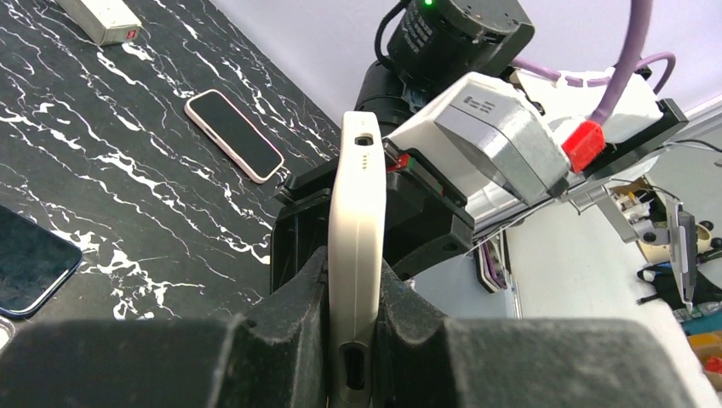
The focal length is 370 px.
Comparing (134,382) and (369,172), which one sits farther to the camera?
(369,172)

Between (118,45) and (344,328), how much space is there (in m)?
0.552

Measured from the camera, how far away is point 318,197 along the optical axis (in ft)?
0.671

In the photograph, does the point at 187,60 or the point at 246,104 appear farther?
the point at 246,104

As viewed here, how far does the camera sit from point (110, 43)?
0.463 m

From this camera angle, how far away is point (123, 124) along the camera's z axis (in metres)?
0.429

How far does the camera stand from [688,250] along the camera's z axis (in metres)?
0.685

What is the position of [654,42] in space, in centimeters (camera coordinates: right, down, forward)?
(48.6, -26.9, 58.9)

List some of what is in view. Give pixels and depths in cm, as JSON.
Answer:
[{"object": "case", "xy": [356, 221], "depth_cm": 7.9}, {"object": "dark phone", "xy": [30, 260], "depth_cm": 30.2}]

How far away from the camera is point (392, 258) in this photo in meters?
0.202

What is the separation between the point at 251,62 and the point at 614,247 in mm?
2876

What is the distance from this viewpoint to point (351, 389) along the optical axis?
91mm

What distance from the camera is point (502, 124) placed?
135mm

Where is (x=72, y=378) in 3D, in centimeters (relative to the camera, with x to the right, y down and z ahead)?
(-2.4, 1.5, 3.1)

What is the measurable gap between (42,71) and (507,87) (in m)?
0.476

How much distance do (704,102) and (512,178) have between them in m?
0.751

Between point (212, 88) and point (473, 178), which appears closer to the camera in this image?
point (473, 178)

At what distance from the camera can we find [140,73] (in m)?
0.479
